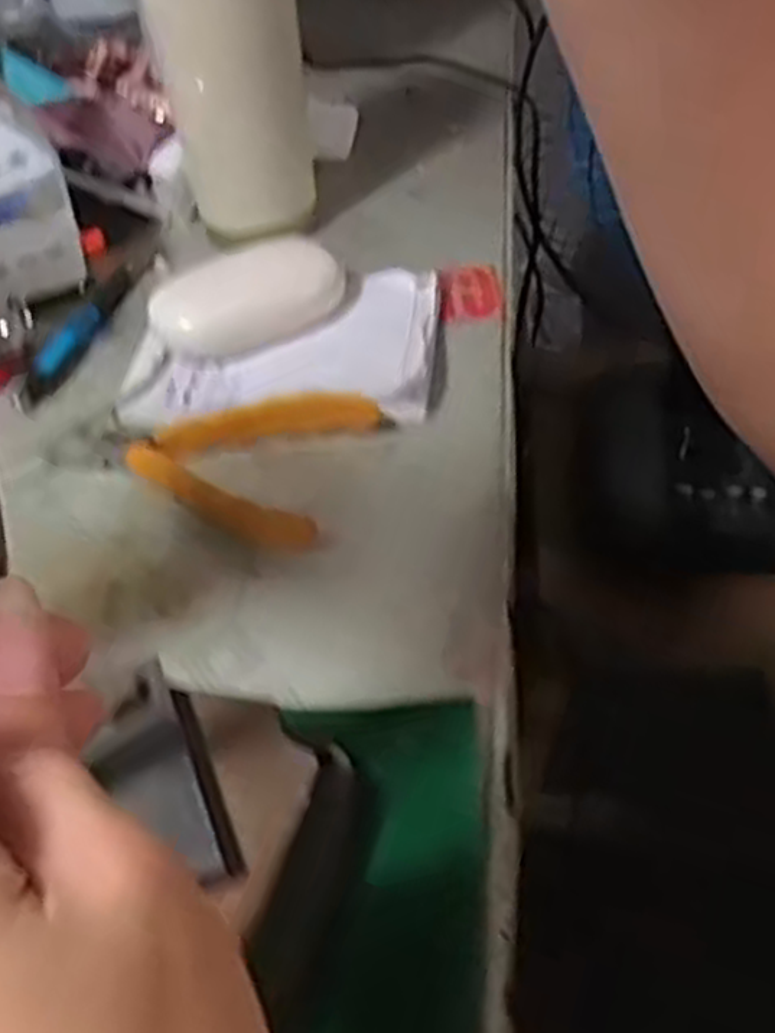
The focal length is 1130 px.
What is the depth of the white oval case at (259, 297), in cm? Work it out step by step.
Edges: (152, 331), (342, 267)
Real size across the line of sight: about 9.7 cm
Apparent size = sqrt((342 - 152)^2 + (331 - 267)^2) = 200 px
Depth = focal length * real size / apparent size = 1130 * 9.7 / 200 = 54.8 cm
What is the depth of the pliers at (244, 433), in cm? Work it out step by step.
Edges: (124, 461), (389, 424)
Real size across the line of sight: about 11.3 cm
Apparent size = sqrt((389 - 124)^2 + (461 - 424)^2) = 268 px
Depth = focal length * real size / apparent size = 1130 * 11.3 / 268 = 47.6 cm
